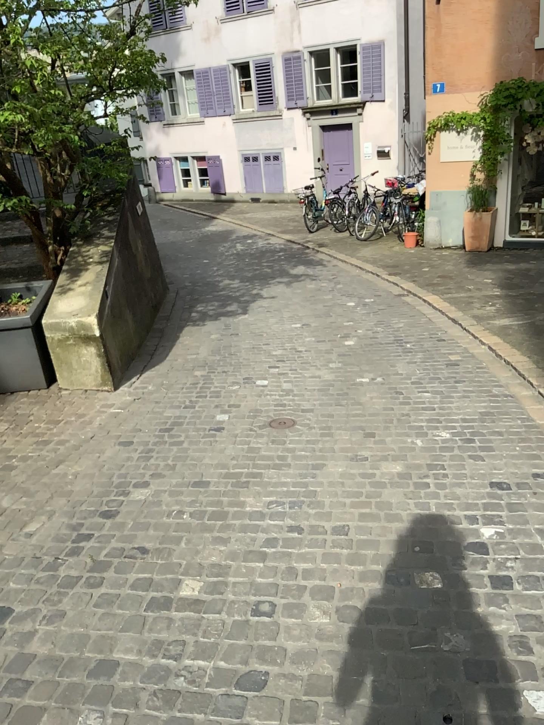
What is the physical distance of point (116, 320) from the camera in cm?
483

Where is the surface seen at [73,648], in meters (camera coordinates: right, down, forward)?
(-0.68, 1.01, 2.09)

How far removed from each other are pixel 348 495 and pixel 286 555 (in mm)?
540

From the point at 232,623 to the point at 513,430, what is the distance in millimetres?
2128

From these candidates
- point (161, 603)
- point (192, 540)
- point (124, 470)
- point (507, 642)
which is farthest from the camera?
point (124, 470)

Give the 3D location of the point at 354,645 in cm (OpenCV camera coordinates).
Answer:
(28, 96, 200)

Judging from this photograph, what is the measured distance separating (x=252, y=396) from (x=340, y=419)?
74 cm

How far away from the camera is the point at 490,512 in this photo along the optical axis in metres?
2.68

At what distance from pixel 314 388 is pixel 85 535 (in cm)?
210

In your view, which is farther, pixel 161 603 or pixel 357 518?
pixel 357 518

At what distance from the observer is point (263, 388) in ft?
14.6

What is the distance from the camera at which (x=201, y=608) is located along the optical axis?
223 centimetres

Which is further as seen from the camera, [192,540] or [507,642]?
[192,540]

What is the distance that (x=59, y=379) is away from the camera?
4547 millimetres

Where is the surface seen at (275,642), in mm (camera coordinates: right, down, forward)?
(14, 972, 2045)

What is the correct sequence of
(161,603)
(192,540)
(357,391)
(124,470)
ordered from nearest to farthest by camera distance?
(161,603) < (192,540) < (124,470) < (357,391)

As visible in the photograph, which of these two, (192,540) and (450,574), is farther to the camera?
(192,540)

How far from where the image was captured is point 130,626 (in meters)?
2.17

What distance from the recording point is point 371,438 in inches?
139

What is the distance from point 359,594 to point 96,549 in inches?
45.6

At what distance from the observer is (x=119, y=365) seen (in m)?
4.70

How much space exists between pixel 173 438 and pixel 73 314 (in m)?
1.40

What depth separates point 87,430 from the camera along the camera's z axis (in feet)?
12.7
